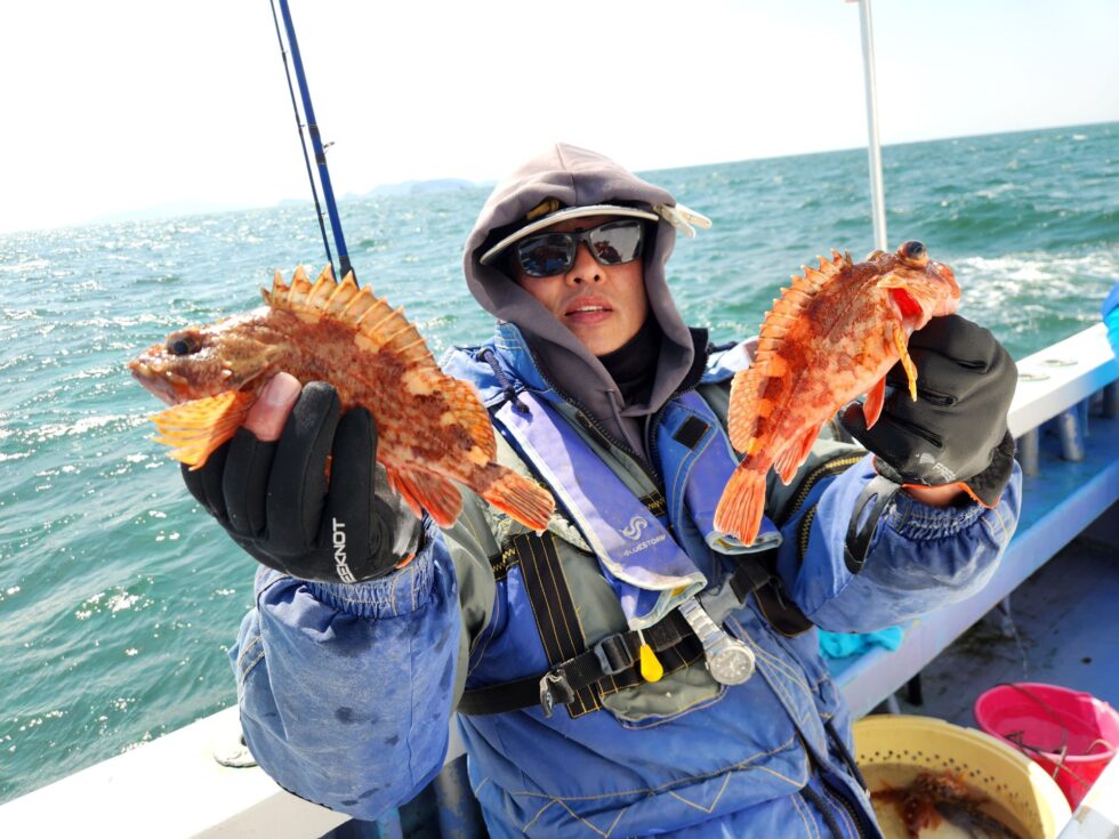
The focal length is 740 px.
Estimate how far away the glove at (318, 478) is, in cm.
42.8
